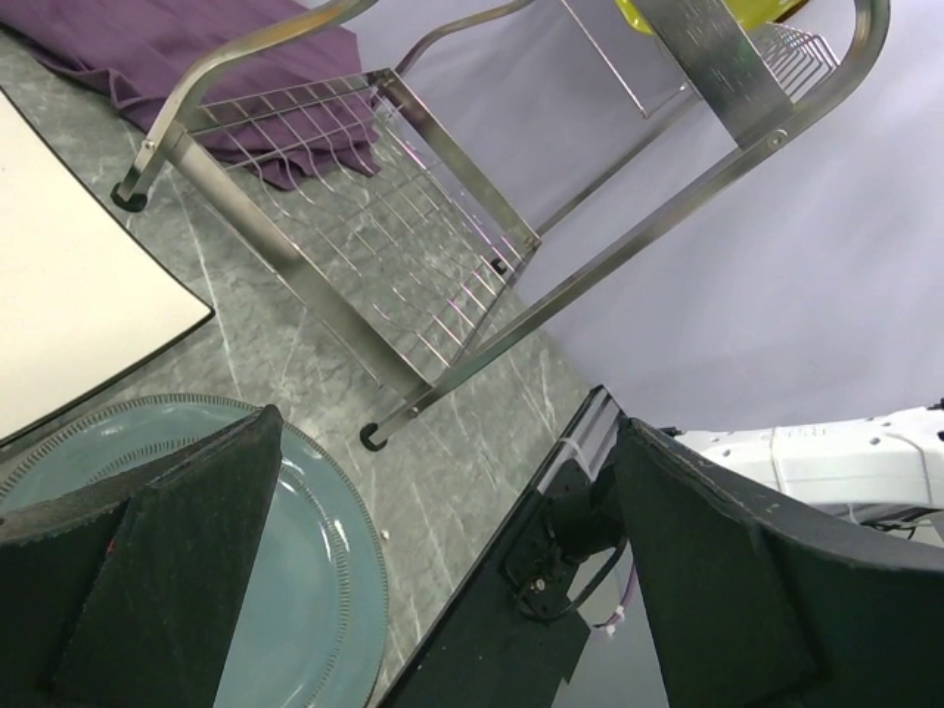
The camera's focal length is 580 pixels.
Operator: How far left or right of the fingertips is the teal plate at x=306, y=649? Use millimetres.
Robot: The lateral move that lines the hand up with the teal plate is 89 millimeters to the left.
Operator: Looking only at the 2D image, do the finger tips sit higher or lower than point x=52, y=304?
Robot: The finger tips are lower in the 2D image.
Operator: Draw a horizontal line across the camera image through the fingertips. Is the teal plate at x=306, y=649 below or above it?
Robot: In the camera image, the teal plate at x=306, y=649 is below the fingertips.
